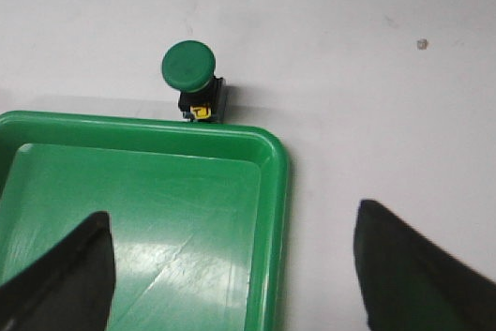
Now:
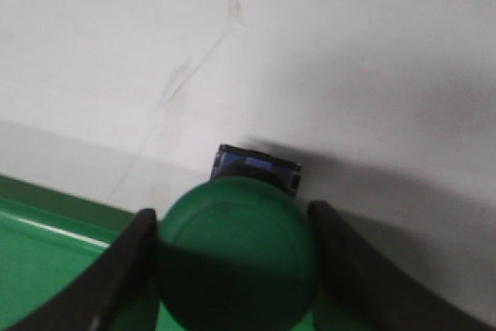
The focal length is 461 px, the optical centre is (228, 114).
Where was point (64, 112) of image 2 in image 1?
[108, 86]
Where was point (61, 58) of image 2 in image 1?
[106, 64]
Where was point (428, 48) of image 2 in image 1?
[275, 35]
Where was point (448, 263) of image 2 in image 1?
[299, 122]
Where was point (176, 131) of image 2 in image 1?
[164, 86]
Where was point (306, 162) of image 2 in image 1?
[228, 89]
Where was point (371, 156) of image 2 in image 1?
[257, 81]
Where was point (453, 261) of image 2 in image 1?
[301, 120]
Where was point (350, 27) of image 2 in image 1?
[240, 31]
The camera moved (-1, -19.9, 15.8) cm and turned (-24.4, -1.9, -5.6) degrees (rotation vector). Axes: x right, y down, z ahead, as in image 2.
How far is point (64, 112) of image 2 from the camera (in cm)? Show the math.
Same point in image 1: (108, 86)
Lens distortion: small
Without the rotation = (108, 86) rotated by (24.4, 1.9, 5.6) degrees = (124, -142)
Parallax in y = -142 − 112 = -254 px
Pixels from centre = -142 − 114 = -256 px
Depth = (focal length × move down − pixels from centre × move ahead) / parallax = (461 × (-19.9) − (-256) × 15.8) / (-254) = (-9173.9 − (-4044.8)) / (-254) = -5129.1 / (-254) = 20.2 cm
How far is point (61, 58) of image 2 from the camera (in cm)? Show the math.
Same point in image 1: (106, 64)
Lens distortion: small
Without the rotation = (106, 64) rotated by (24.4, 1.9, 5.6) degrees = (121, -171)
Parallax in y = -171 − 58 = -229 px
Pixels from centre = -171 − 114 = -285 px
Depth = (focal length × move down − pixels from centre × move ahead) / parallax = (461 × (-19.9) − (-285) × 15.8) / (-229) = (-9173.9 − (-4503)) / (-229) = -4670.9 / (-229) = 20.4 cm
